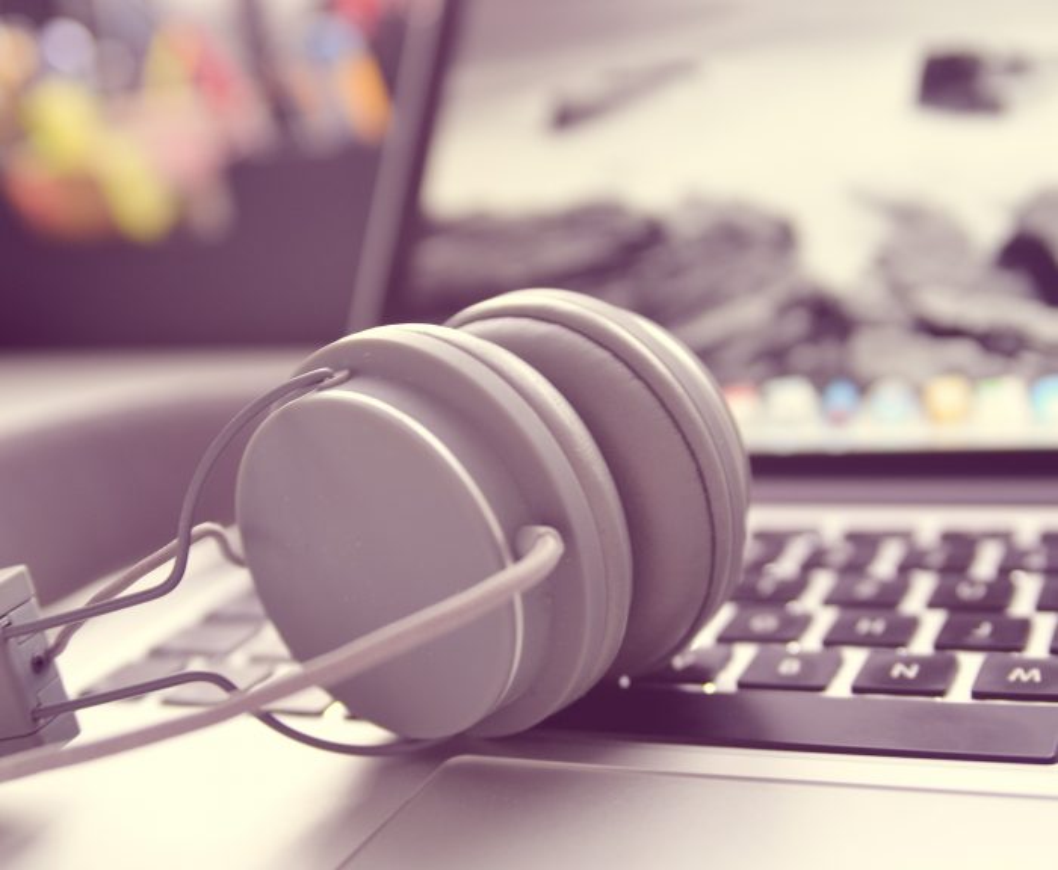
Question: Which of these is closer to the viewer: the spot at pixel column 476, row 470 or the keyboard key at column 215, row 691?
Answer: the spot at pixel column 476, row 470

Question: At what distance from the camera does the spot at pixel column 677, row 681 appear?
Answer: 0.355 metres

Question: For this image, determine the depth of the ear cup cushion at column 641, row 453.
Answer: 0.327 metres

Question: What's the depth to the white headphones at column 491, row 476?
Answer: 0.310 metres

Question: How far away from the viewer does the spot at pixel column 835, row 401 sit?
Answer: 0.502 metres

